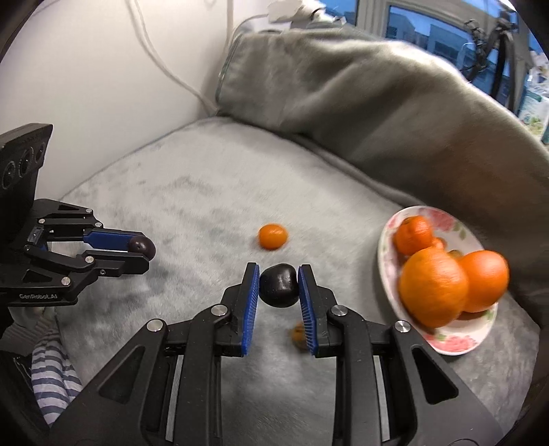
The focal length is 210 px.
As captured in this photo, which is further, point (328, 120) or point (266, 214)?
point (328, 120)

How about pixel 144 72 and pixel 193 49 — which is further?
pixel 193 49

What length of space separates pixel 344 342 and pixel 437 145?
0.787ft

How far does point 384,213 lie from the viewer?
246 millimetres

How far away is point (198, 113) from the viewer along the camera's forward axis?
1.349 feet

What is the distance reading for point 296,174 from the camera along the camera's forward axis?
0.289m

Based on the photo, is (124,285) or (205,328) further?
(124,285)

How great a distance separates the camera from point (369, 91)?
0.694ft

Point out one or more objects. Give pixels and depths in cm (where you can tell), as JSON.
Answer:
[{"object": "brownish fruit", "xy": [297, 332], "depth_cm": 14.0}, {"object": "striped sleeve", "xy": [51, 371]}, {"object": "plum", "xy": [141, 246], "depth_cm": 14.1}, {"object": "small tangerine", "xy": [273, 236], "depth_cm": 19.9}, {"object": "flowered plate", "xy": [456, 341]}]

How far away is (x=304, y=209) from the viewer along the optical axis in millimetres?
246

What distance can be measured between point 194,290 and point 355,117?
28.5 centimetres

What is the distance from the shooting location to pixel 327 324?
7.3 cm

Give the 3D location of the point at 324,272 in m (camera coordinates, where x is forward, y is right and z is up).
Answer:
(0.191, 0.045, -0.052)

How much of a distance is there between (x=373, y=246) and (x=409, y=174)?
0.386 feet

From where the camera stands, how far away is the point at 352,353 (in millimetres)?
55

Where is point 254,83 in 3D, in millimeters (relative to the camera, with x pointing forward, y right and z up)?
(332, -39, 244)

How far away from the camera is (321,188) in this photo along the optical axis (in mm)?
273

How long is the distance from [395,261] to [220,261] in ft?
0.560
